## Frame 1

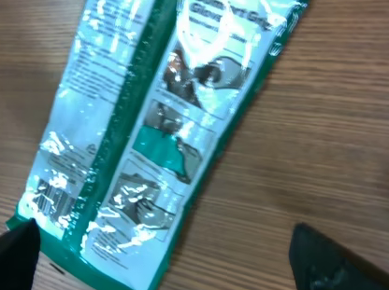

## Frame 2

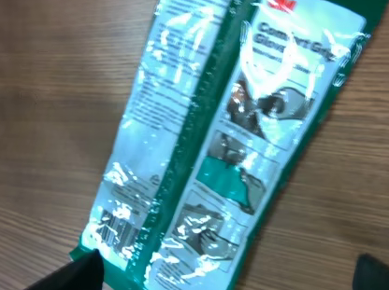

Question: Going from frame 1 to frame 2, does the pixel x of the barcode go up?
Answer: yes

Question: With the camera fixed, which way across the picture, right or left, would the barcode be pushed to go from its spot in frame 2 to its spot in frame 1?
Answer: left

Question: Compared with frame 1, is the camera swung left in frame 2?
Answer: yes

